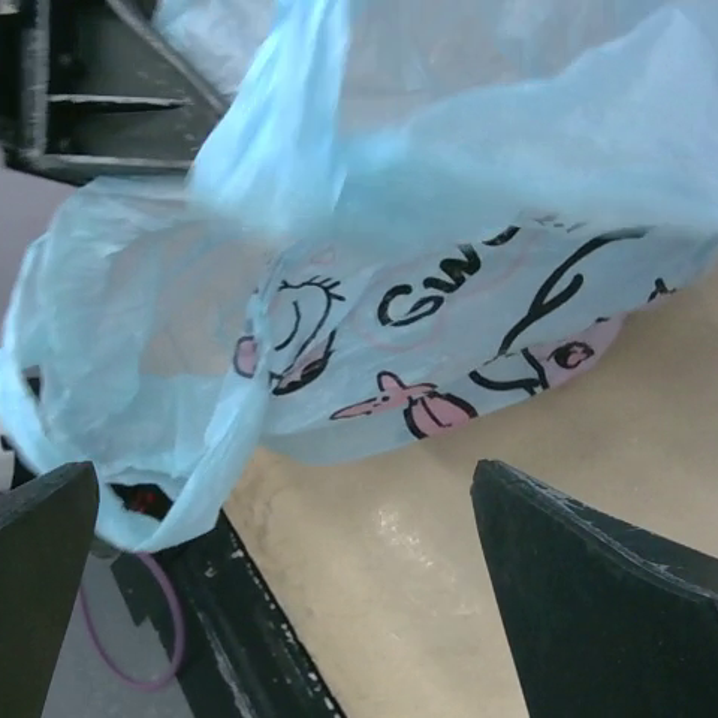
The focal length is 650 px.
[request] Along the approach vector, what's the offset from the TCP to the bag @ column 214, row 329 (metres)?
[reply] Approximately 0.131 m
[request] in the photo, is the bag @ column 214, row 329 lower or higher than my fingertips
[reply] Higher
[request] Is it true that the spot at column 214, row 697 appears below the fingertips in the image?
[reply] Yes
